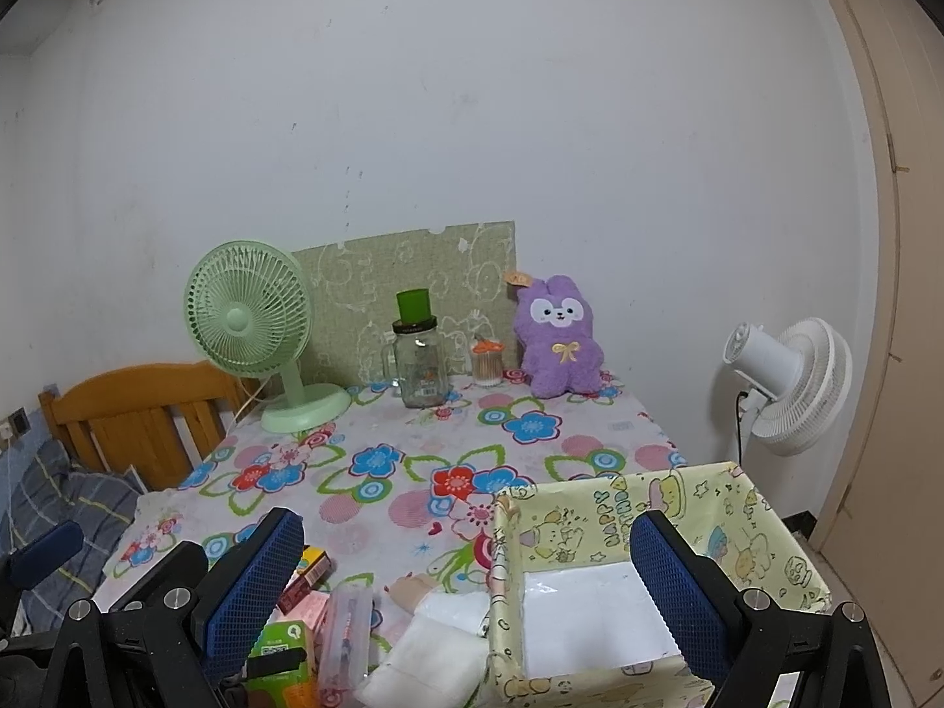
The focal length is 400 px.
Q1. how far away is the white cloths at pixel (424, 663) from the camera in this shot
A1. Around 0.227 m

Q2. I'm curious how wide the purple plush at pixel (558, 338) is.
A2. Around 0.125 m

Q3. Tell me the distance between the white floor fan at pixel (794, 384) and the purple plush at pixel (558, 338).
A3. Around 0.483 m

Q4. When you look at this picture and think about how far things are from the camera, which would you say is nearer, the yellow patterned box at pixel (596, 613) or the white floor fan at pixel (794, 384)?
A4. The yellow patterned box

